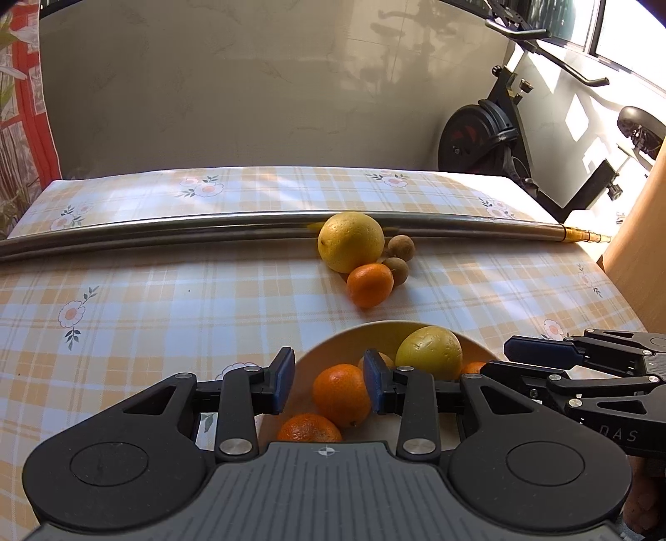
The exercise bike @ 500,133 is at a depth of 94.7 centimeters.
The distance from the camera to the tangerine @ 340,393 is 16.8 centimeters.
Seen from the camera, pixel 401,62 lies at a depth of 112.8 centimeters.
